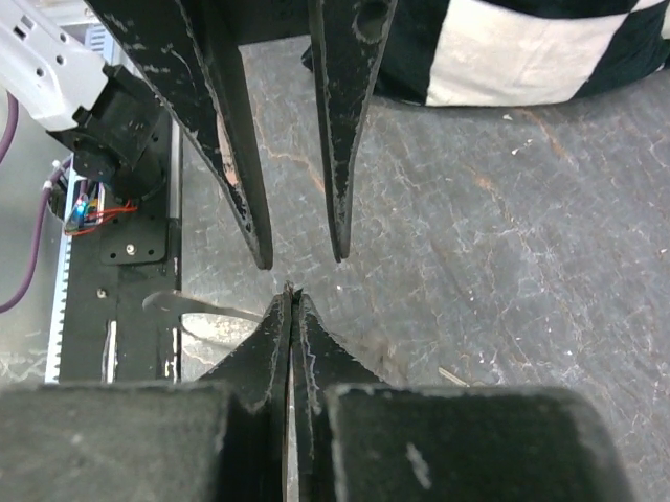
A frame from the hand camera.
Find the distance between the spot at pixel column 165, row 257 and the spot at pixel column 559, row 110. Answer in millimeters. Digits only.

479

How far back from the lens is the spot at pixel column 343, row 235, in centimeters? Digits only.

14.8

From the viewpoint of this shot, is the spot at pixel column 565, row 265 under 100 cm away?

yes

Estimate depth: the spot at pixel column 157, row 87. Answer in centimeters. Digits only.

10.6

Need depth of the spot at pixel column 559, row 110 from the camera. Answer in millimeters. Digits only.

551

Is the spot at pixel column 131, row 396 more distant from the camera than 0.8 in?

yes

